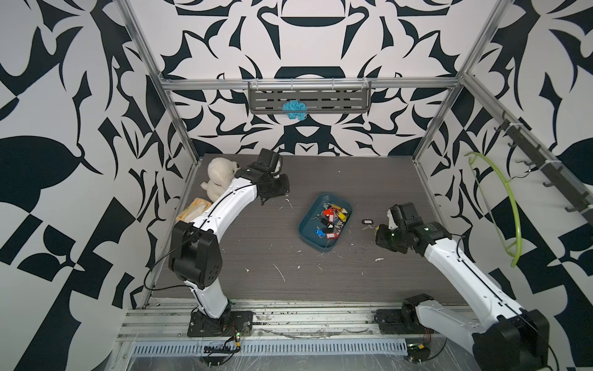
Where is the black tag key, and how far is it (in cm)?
(369, 223), 98.5 cm
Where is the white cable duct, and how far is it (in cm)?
(191, 348), 71.4 cm
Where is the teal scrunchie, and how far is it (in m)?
(294, 109), 0.923 m
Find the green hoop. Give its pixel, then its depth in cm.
(516, 260), 65.7 cm
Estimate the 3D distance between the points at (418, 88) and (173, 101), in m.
1.04
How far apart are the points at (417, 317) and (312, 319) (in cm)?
31.7
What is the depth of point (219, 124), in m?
1.10
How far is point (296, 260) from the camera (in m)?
0.89
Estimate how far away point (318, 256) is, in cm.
90.3
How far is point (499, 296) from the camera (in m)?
0.43
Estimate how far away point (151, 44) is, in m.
0.84
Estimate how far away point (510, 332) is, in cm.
38.6
